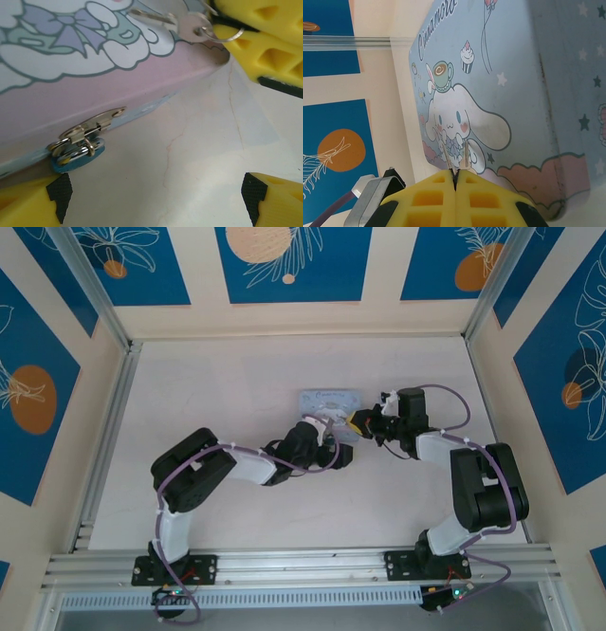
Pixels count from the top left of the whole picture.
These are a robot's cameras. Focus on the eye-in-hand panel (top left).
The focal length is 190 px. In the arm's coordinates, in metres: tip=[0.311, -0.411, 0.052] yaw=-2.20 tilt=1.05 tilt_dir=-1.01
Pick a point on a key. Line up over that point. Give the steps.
Key: pixel (153, 18)
Where the gripper would land: (125, 188)
Offset right in the image ≈ -0.028 m, after correcting for the viewing angle (in raw pixels, the point is right of the landing spot)
Offset up in the image ≈ 0.054 m
Image right, in the arm's axes = (cos(yaw), sin(yaw)) = (cos(-2.20), sin(-2.20)) = (-0.589, -0.808)
Image up, in the arm's axes = (-sin(yaw), cos(yaw)) = (0.808, -0.589)
Move = offset right · image right + offset up · image up = -0.028 · (-0.589, -0.808) + 0.054 · (0.808, -0.589) = (0.060, -0.009) m
New position = tip + move = (0.311, -0.411) + (0.060, -0.009) = (0.371, -0.420) m
Distance to move = √(0.060² + (-0.009)²) = 0.061 m
Lined up before the move (within 0.02 m)? 0.061 ≥ 0.02, so no
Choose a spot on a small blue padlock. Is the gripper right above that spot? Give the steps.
Small blue padlock: pixel (75, 155)
Where the gripper would land: (125, 188)
Offset right in the image ≈ -0.039 m
Offset up in the image ≈ 0.010 m
Image right, in the arm's axes = (cos(yaw), sin(yaw)) = (cos(-2.20), sin(-2.20)) = (-0.589, -0.808)
Image up, in the arm's axes = (-sin(yaw), cos(yaw)) = (0.808, -0.589)
Move = offset right · image right + offset up · image up = -0.039 · (-0.589, -0.808) + 0.010 · (0.808, -0.589) = (0.031, 0.026) m
New position = tip + move = (0.311, -0.411) + (0.031, 0.026) = (0.342, -0.385) m
Distance to move = √(0.031² + 0.026²) = 0.040 m
Lined up (within 0.02 m)? 0.040 ≥ 0.02, so no
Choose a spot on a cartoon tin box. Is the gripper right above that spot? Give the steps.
Cartoon tin box: pixel (94, 71)
Where the gripper would land: (125, 188)
Offset right in the image ≈ -0.046 m
Offset up in the image ≈ 0.022 m
Image right, in the arm's axes = (cos(yaw), sin(yaw)) = (cos(-2.20), sin(-2.20)) = (-0.589, -0.808)
Image up, in the arm's axes = (-sin(yaw), cos(yaw)) = (0.808, -0.589)
Move = offset right · image right + offset up · image up = -0.046 · (-0.589, -0.808) + 0.022 · (0.808, -0.589) = (0.045, 0.024) m
New position = tip + move = (0.311, -0.411) + (0.045, 0.024) = (0.356, -0.387) m
Distance to move = √(0.045² + 0.024²) = 0.051 m
Lined up (within 0.02 m)? 0.051 ≥ 0.02, so no
